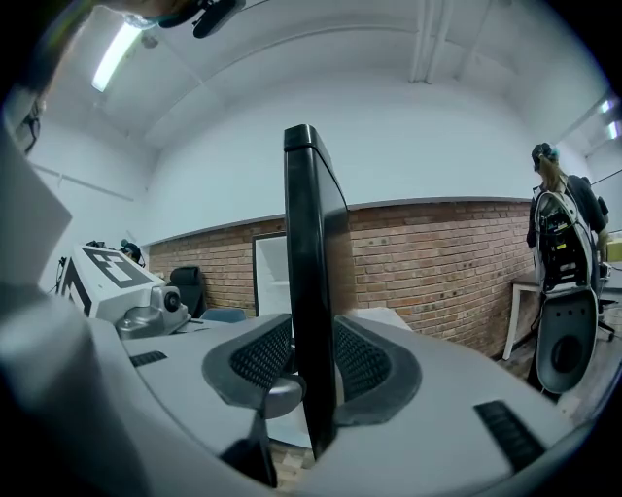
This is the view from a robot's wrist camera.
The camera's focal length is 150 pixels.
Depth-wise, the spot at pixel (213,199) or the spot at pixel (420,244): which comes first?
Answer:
the spot at pixel (420,244)
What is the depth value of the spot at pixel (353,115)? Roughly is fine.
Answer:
37 inches
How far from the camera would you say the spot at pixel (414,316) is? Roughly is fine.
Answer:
32 inches
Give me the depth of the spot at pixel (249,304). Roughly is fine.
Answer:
42 inches
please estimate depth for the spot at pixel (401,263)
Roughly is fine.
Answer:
35 inches
